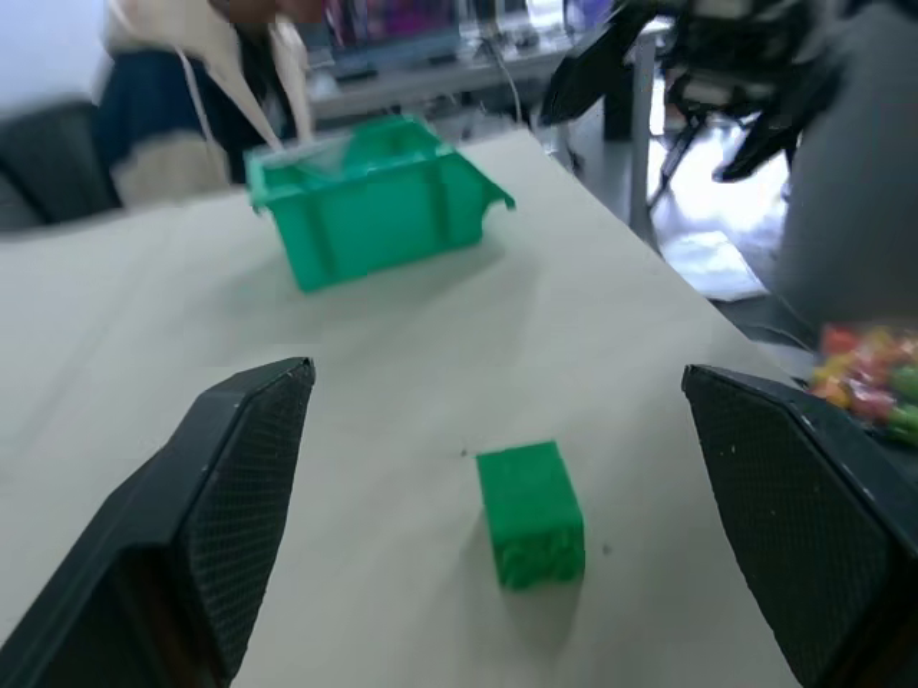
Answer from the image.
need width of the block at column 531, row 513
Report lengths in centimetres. Approx. 3.2 centimetres.
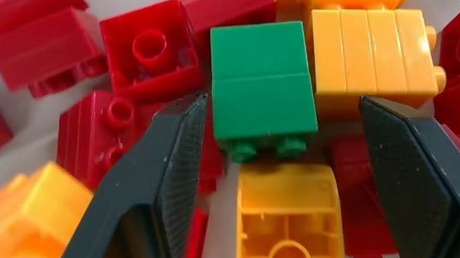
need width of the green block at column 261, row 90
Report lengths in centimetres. Approx. 3.0 centimetres.
